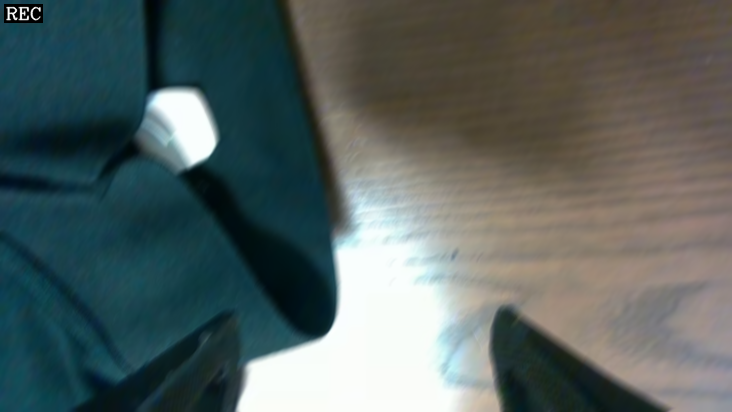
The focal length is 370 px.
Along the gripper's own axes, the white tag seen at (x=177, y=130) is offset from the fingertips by 0.077 m to the left, 0.036 m up and 0.079 m forward.
